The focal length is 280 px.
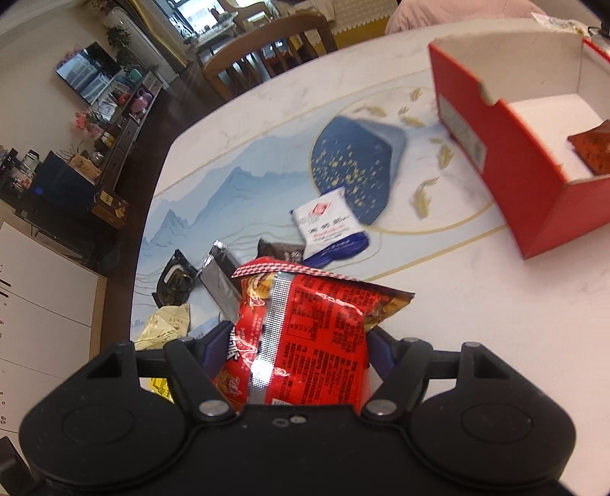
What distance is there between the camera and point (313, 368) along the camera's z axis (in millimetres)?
111

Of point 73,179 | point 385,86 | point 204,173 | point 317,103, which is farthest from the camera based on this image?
point 73,179

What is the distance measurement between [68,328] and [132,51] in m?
3.926

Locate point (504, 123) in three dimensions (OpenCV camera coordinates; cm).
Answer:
(15.3, -10.2, 15.3)

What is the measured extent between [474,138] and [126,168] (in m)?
3.070

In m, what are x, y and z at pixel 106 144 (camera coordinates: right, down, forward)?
(-1.946, -1.173, 2.219)

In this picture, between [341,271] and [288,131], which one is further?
[288,131]

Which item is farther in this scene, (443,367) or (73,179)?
(73,179)

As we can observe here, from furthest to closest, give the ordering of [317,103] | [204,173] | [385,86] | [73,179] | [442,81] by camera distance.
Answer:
[73,179] → [204,173] → [317,103] → [385,86] → [442,81]

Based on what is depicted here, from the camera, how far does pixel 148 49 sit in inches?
114.95

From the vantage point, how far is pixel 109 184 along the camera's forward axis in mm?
2035

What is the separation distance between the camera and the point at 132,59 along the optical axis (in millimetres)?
2814

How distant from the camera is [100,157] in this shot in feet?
6.881

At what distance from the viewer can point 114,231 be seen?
1.989 metres

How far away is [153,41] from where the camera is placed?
9.706 feet

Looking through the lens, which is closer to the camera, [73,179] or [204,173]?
[204,173]

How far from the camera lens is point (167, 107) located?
297.2 cm

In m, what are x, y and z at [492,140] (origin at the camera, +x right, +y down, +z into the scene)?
(0.163, -0.102, 0.184)

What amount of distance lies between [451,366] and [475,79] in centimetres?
22.1

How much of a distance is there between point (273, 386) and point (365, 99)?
1.303 feet

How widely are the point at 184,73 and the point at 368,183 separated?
4.712 m

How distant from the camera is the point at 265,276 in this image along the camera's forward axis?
5.12 inches

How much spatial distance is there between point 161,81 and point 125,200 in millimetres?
2472
